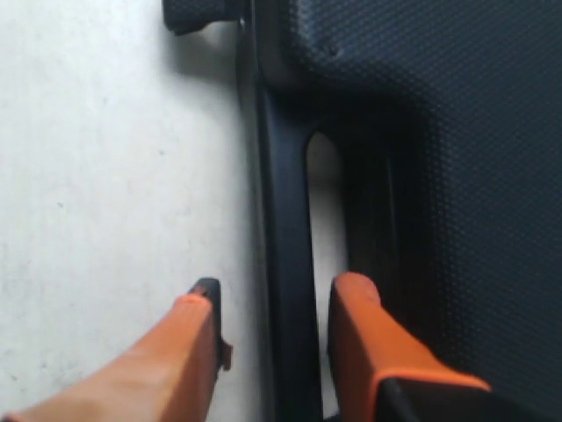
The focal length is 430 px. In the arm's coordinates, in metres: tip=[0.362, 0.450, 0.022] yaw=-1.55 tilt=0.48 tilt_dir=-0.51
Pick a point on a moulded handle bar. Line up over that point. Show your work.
Moulded handle bar: at (286, 220)
Spot straight below the gripper: (277, 307)
Offset right in the image ≈ -0.001 m
Offset up in the image ≈ 0.024 m
Image right, in the arm's axes = (cos(yaw), sin(yaw)) = (cos(-1.55), sin(-1.55)) = (0.021, -1.000)
Image up, in the arm's axes = (-sin(yaw), cos(yaw)) = (1.000, 0.021)
Move = offset right · image right + offset up · image up = -0.001 · (0.021, -1.000) + 0.024 · (1.000, 0.021) = (0.024, 0.002) m
Target = tip + move = (0.362, 0.450) + (0.024, 0.002) = (0.386, 0.452) m
Distance to move = √(0.024² + 0.002²) = 0.024 m
Lined up already (within 0.02 m)? 0.024 ≥ 0.02, so no
